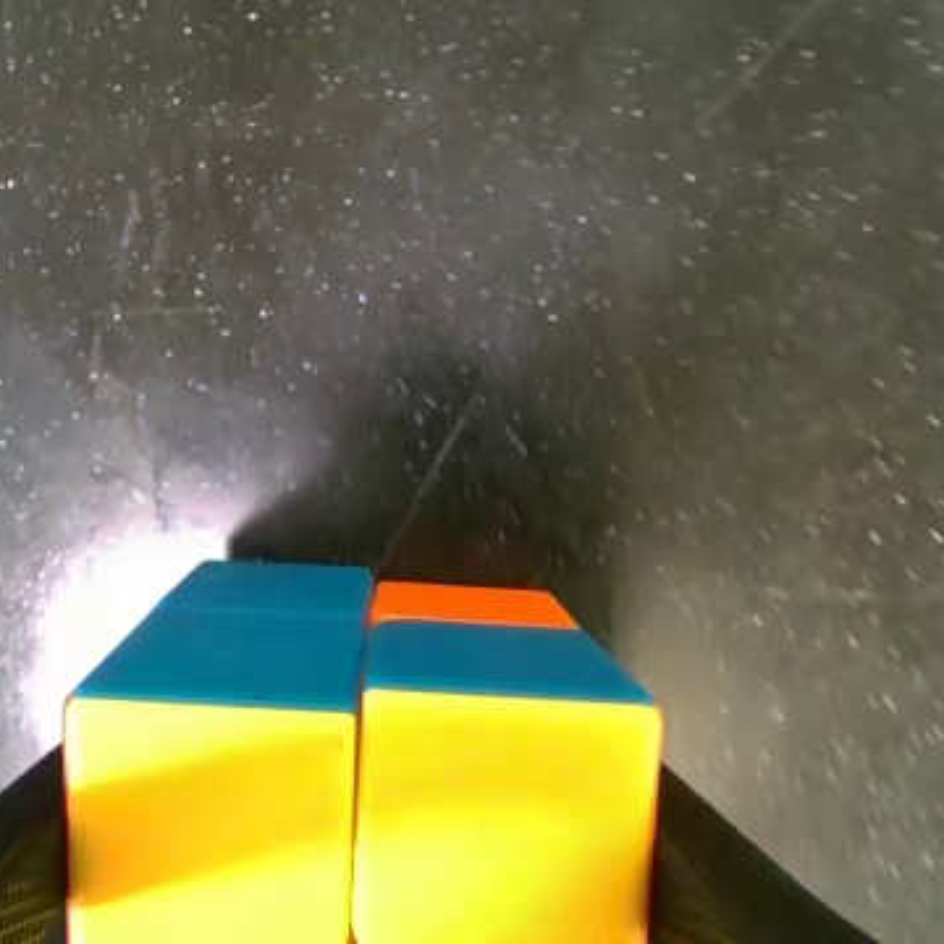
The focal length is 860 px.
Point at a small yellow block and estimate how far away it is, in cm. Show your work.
Location: (211, 785)
Edge pixels: (69, 820), (350, 820)
Size in the image = 350 - 69 = 281 px
Physical size ≈ 2.6 cm
Distance from the camera = focal length * physical size / size in the image = 860 * 2.6 / 281 = 8.0 cm
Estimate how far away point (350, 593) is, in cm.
11.3
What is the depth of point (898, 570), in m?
0.120
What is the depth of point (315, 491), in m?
0.127
